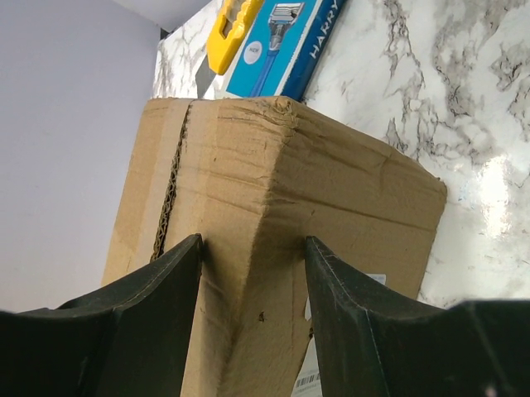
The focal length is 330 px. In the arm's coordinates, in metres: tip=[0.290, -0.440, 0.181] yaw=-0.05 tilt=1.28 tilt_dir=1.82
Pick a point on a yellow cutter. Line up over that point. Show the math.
Yellow cutter: pixel (238, 14)
Going straight down, the gripper lands at: (253, 243)
Error right in the image ~ 0.011 m, ignoring height (the point only appears left of the landing spot because of the viewpoint)
Error up in the image ~ 0.109 m
Image right, in the arm's axes = (cos(yaw), sin(yaw)) = (cos(-0.05), sin(-0.05)) = (0.999, -0.050)
Image up, in the arm's axes = (-sin(yaw), cos(yaw)) = (0.050, 0.999)
Move = error right * image right + error up * image up = 0.011 * (0.999, -0.050) + 0.109 * (0.050, 0.999) = (0.016, 0.108) m
New position = tip + move = (0.290, -0.440) + (0.016, 0.108) = (0.306, -0.332) m
Distance to move = sqrt(0.016**2 + 0.108**2) = 0.109 m
Lined up already (within 0.02 m)? 0.109 >= 0.02, so no
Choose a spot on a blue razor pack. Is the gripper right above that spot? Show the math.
Blue razor pack: pixel (277, 58)
Going straight down, the gripper lands at: (253, 243)
Error right in the image ~ -0.095 m, ignoring height (the point only appears right of the landing spot because of the viewpoint)
Error up in the image ~ 0.233 m
Image right, in the arm's axes = (cos(yaw), sin(yaw)) = (cos(-0.05), sin(-0.05)) = (0.999, -0.050)
Image up, in the arm's axes = (-sin(yaw), cos(yaw)) = (0.050, 0.999)
Move = error right * image right + error up * image up = -0.095 * (0.999, -0.050) + 0.233 * (0.050, 0.999) = (-0.083, 0.238) m
New position = tip + move = (0.290, -0.440) + (-0.083, 0.238) = (0.207, -0.202) m
Distance to move = sqrt((-0.083)**2 + 0.238**2) = 0.252 m
Lined up (within 0.02 m)? 0.252 >= 0.02, so no
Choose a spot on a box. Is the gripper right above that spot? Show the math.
Box: pixel (258, 174)
Going straight down, the gripper lands at: (253, 243)
Error right in the image ~ 0.024 m
Error up in the image ~ 0.021 m
Image right, in the arm's axes = (cos(yaw), sin(yaw)) = (cos(-0.05), sin(-0.05)) = (0.999, -0.050)
Image up, in the arm's axes = (-sin(yaw), cos(yaw)) = (0.050, 0.999)
Move = error right * image right + error up * image up = 0.024 * (0.999, -0.050) + 0.021 * (0.050, 0.999) = (0.025, 0.020) m
New position = tip + move = (0.290, -0.440) + (0.025, 0.020) = (0.315, -0.420) m
Distance to move = sqrt(0.025**2 + 0.020**2) = 0.032 m
Lined up (within 0.02 m)? 0.032 >= 0.02, so no
